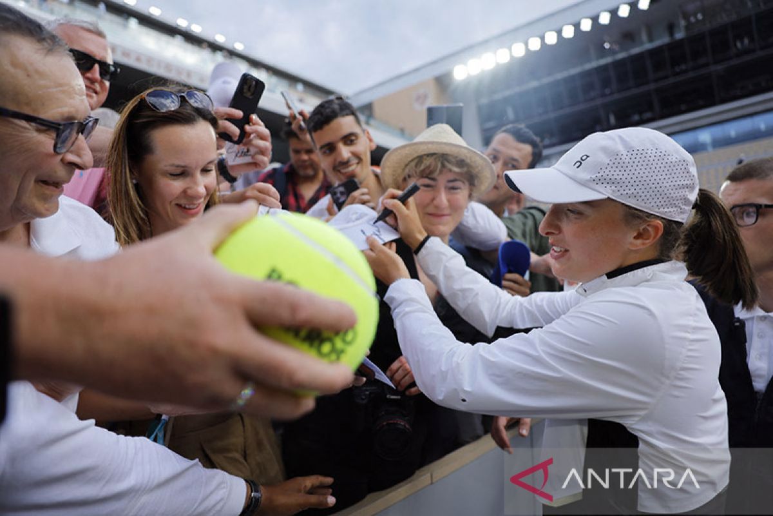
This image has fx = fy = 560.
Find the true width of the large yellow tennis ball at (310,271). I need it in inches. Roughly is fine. 6 in
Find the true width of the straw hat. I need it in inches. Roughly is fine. 10 in
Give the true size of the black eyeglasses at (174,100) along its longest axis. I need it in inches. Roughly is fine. 5 in
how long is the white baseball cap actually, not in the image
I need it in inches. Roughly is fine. 12 in
